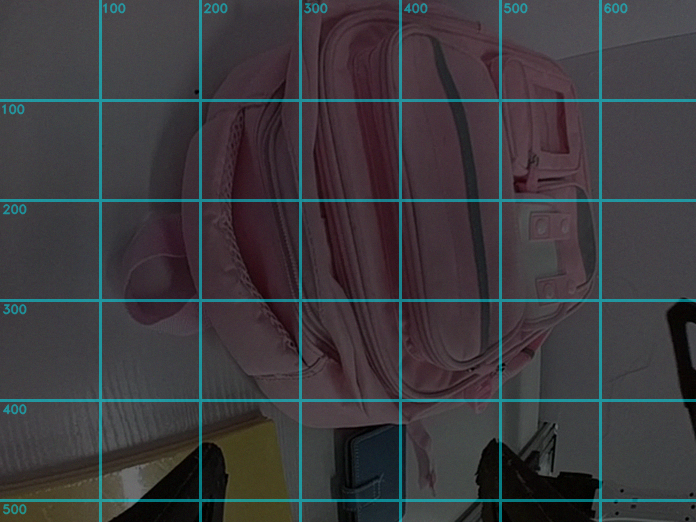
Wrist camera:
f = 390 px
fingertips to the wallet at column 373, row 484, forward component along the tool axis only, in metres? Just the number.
0.114

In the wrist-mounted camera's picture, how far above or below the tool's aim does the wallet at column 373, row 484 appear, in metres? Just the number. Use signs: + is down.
+0.192

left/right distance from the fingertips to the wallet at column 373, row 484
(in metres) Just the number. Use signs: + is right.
+0.012

